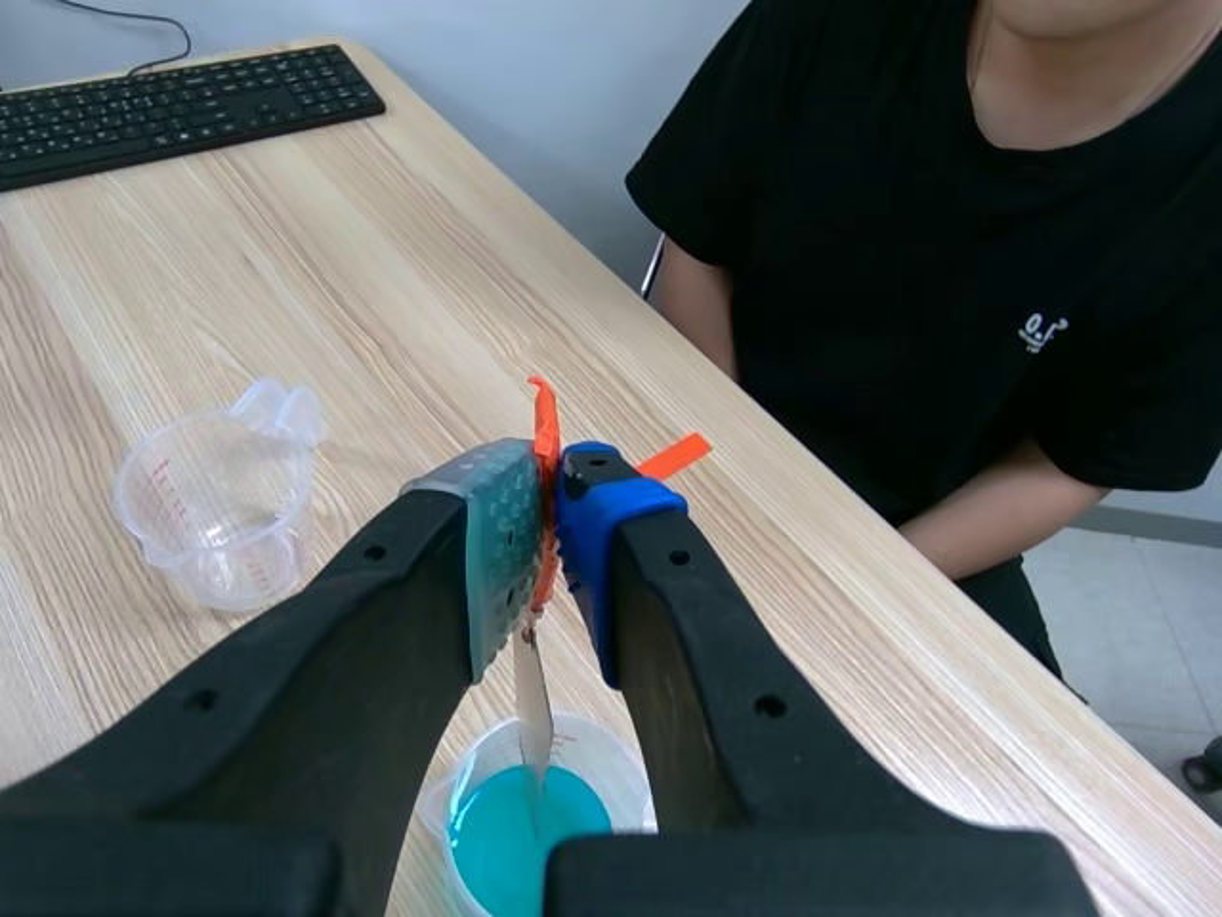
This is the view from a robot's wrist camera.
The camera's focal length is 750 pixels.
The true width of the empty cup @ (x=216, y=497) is 95mm.
